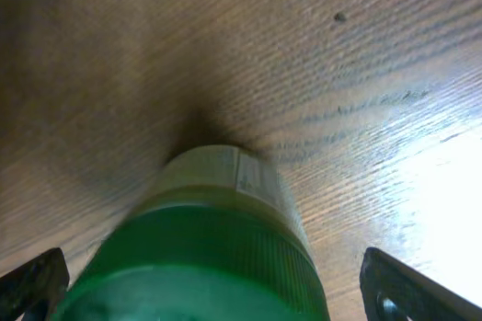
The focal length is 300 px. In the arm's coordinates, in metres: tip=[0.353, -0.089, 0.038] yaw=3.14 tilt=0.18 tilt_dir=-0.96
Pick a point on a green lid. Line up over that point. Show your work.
Green lid: pixel (200, 257)
Spot straight below the gripper: (227, 200)
Gap right in the image ≈ 0.001 m
Gap up in the image ≈ 0.026 m (measured parallel to the ground, though from here the point appears below the landing spot)
Image right, in the arm's axes = (cos(yaw), sin(yaw)) = (cos(3.14), sin(3.14)) = (-1.000, 0.002)
Image up, in the arm's axes = (-sin(yaw), cos(yaw)) = (-0.002, -1.000)
Move = gap right × image right + gap up × image up = 0.001 × (-1.000, 0.002) + 0.026 × (-0.002, -1.000) = (-0.001, -0.026) m
New position = tip + move = (0.353, -0.089) + (-0.001, -0.026) = (0.352, -0.115) m
Distance to move = √((-0.001)² + (-0.026)²) = 0.026 m
Lined up before moving (within 0.02 m)? 0.026 ≥ 0.02, so no
